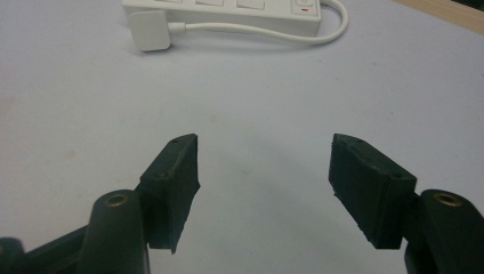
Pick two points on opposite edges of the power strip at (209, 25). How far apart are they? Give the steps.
Physical size ≈ 19.3 cm
Opposite edges: (129, 25), (319, 25)
Size in pixels = 319 − 129 = 190 px
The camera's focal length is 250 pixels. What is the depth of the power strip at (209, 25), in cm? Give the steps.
Depth = focal length × physical size / size in pixels = 250 × 19.3 / 190 = 25.4 cm
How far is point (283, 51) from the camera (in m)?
0.268
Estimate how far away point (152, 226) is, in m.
0.071
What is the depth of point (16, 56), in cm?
25.2
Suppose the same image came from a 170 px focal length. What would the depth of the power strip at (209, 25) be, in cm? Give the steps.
Depth = focal length × physical size / size in pixels = 170 × 19.3 / 190 = 17.3 cm
